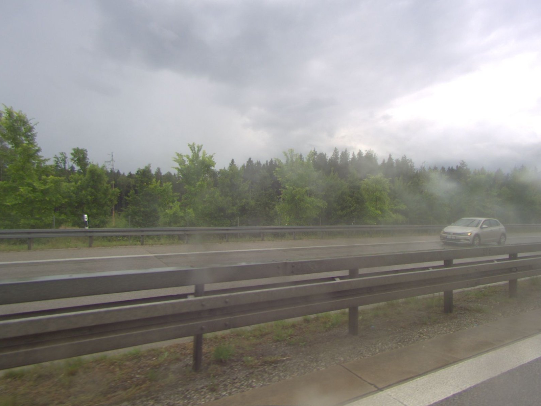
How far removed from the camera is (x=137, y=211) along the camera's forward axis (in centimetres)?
1783

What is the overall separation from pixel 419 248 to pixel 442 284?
54cm

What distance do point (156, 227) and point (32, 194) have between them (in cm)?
550

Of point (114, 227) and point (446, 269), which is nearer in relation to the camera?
point (446, 269)

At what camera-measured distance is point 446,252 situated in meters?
5.02

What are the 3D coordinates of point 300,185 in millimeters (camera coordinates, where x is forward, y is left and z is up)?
(22696, -2077, 1157)

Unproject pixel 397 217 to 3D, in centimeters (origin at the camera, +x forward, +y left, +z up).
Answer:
(2626, -1010, -112)

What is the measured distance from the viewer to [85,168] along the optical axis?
55.0 feet

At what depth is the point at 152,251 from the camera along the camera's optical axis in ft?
39.1

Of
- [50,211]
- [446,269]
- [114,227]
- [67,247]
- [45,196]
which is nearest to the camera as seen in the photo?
[446,269]

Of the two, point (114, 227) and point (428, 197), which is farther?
point (428, 197)

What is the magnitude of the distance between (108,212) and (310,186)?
12998mm

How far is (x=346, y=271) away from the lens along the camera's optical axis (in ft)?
14.6

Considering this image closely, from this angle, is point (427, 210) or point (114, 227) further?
point (427, 210)

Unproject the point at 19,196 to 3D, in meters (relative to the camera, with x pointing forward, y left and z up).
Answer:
(15.19, 11.33, 0.30)

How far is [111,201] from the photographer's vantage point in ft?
56.5

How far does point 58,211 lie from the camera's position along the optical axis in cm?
1640

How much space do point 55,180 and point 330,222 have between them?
55.6ft

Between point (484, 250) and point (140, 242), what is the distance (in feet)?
42.5

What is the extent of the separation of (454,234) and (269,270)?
695 inches

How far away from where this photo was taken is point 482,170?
33599mm

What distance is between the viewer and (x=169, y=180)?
19261 mm

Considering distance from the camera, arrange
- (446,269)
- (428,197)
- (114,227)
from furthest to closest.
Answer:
(428,197)
(114,227)
(446,269)
